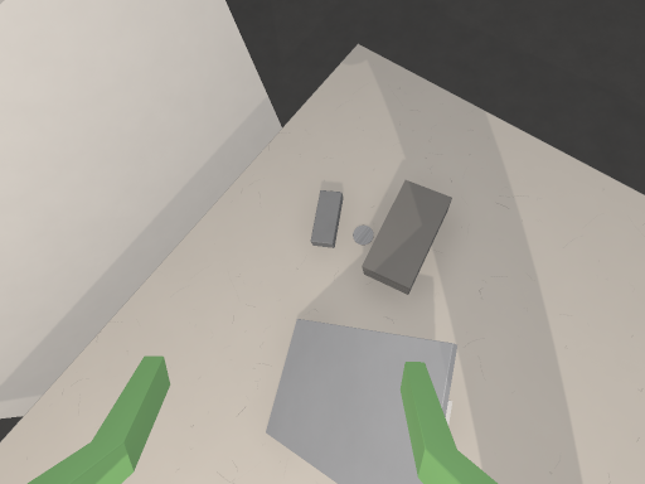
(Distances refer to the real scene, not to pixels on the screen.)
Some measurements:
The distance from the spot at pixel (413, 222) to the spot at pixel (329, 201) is 4.1in.
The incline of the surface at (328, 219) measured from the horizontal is 0 deg.
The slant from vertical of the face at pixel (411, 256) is 90 deg.
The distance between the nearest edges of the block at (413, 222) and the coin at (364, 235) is 0.4in.
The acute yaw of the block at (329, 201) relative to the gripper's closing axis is 81 deg.
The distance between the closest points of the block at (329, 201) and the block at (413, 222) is 1.8in.
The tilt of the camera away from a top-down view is 20 deg.
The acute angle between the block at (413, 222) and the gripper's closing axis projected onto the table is 63 deg.
